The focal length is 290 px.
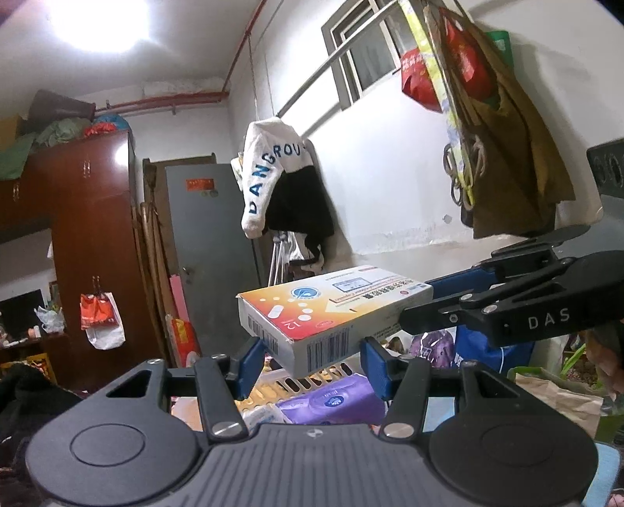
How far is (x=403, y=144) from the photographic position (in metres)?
0.975

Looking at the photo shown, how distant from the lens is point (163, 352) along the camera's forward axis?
214.7 centimetres

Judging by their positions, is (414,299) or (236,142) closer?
(414,299)

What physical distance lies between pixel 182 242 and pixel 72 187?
3.869 ft

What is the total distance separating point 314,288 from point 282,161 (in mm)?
1348

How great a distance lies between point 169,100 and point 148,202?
3.815ft

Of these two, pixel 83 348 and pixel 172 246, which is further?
pixel 172 246

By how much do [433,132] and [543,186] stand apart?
52.3 centimetres

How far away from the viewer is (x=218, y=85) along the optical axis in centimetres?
261.1

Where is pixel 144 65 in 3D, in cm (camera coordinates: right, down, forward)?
(-169.4, -214.5, 197.1)

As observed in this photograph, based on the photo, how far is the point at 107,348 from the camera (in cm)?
180.2

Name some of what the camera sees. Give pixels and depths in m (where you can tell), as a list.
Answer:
- white sweatshirt (269,172): 1.240 m
- white slotted basket (313,378)

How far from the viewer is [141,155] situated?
242.9 cm

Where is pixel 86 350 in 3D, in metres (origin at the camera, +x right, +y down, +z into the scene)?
(-1.825, 0.578, 1.775)

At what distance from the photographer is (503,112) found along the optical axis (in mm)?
455

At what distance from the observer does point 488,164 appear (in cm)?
47.6

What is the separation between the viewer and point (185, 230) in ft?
8.098

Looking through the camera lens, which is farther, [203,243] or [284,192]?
[203,243]
